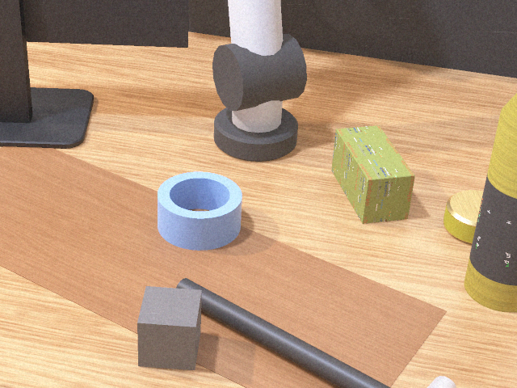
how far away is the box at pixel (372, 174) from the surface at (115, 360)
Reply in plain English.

The distance from the surface at (115, 360) to the box at pixel (372, 174) is 1.4 ft.

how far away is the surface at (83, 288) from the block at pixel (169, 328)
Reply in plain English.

The distance from the block at pixel (169, 328) to the surface at (83, 288) is 0.6 ft.

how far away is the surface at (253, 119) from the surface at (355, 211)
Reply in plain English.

The distance from the surface at (355, 211) to the surface at (253, 119) is 0.7 ft.

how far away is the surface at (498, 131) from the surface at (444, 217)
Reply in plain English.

The distance from the surface at (444, 217) to the surface at (498, 131) is 0.8 ft.

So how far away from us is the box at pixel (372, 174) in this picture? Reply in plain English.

From the viewpoint of this photo, the box at pixel (372, 174) is 4.1 ft away.

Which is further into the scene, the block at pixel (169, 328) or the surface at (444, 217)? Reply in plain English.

Of the block at pixel (169, 328) and the surface at (444, 217), the one farther from the camera is the surface at (444, 217).

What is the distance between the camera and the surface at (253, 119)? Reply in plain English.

From the lens, the surface at (253, 119) is about 4.5 ft away.

